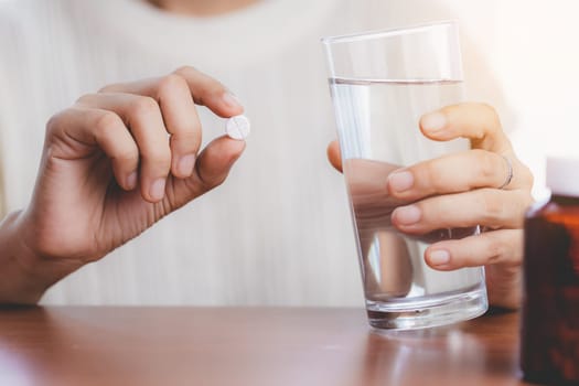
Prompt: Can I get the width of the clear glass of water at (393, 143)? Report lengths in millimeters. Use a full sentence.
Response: The estimated width of the clear glass of water at (393, 143) is 60 millimeters.

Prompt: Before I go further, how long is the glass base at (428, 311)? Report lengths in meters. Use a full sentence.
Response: A ruler laid along the glass base at (428, 311) would read about 0.059 meters.

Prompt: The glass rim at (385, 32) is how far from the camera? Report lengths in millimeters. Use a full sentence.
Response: The camera sees the glass rim at (385, 32) at a depth of 600 millimeters.

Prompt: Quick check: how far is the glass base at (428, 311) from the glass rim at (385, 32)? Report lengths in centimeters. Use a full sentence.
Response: The glass base at (428, 311) and the glass rim at (385, 32) sit about 13.6 centimeters from each other.

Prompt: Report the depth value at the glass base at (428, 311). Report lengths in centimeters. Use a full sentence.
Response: In this image, the depth of the glass base at (428, 311) is roughly 61.7 centimeters.

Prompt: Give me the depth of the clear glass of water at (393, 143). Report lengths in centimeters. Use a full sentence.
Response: The clear glass of water at (393, 143) appears at a camera distance of 60.4 centimeters.

